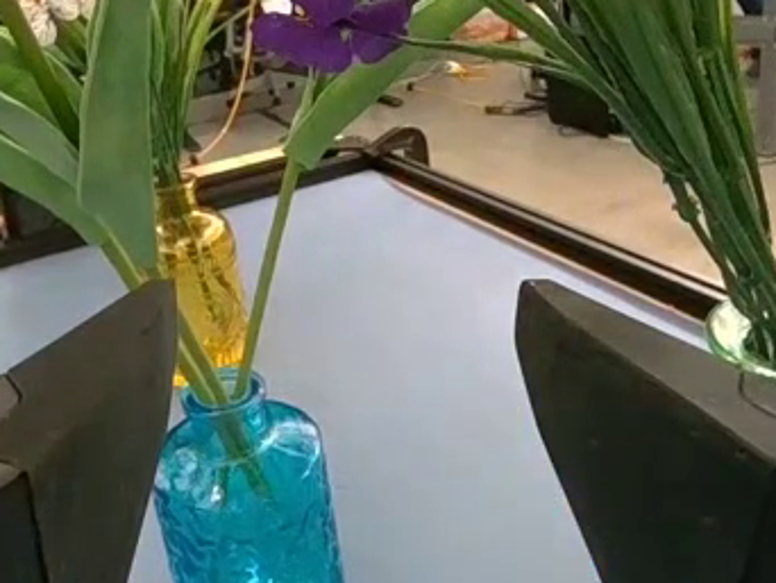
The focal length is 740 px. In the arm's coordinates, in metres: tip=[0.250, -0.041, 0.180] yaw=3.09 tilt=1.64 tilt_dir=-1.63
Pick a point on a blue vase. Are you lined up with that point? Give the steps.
Blue vase: at (250, 495)
Going straight down, the gripper lands: below the image
Offset right in the image ≈ -0.043 m
Offset up in the image ≈ 0.111 m
Image right, in the arm's axes = (cos(yaw), sin(yaw)) = (cos(3.09), sin(3.09)) = (-0.999, 0.052)
Image up, in the arm's axes = (-sin(yaw), cos(yaw)) = (-0.052, -0.999)
Move = offset right × image right + offset up × image up = -0.043 × (-0.999, 0.052) + 0.111 × (-0.052, -0.999) = (0.037, -0.113) m
Target = tip + move = (0.250, -0.041) + (0.037, -0.113) = (0.287, -0.154) m
Distance to move = √(0.037² + (-0.113)²) = 0.119 m
Lined up (within 0.02 m)? 0.119 ≥ 0.02, so no
